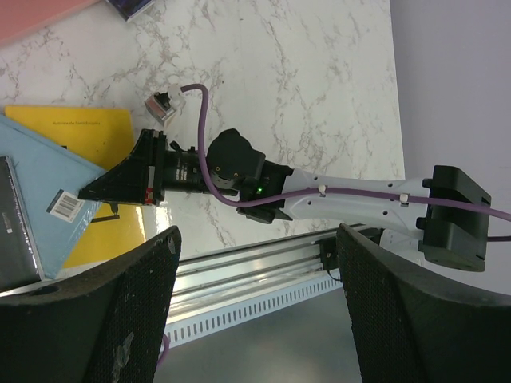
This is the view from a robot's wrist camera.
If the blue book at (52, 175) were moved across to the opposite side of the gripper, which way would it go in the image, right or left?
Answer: right
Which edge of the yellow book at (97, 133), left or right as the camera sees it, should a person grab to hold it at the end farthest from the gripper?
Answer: left
